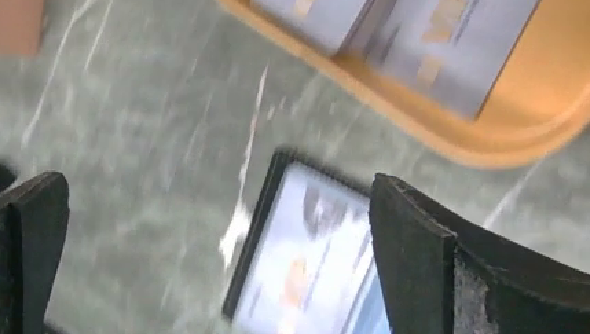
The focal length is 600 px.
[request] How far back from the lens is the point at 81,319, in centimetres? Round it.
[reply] 41 centimetres
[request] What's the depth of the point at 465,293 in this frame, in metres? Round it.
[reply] 0.09 metres
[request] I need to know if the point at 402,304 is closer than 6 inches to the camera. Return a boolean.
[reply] true
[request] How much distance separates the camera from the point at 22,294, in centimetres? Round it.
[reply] 11 centimetres
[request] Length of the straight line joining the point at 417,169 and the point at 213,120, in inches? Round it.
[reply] 5 inches
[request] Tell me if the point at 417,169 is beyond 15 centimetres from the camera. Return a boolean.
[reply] true
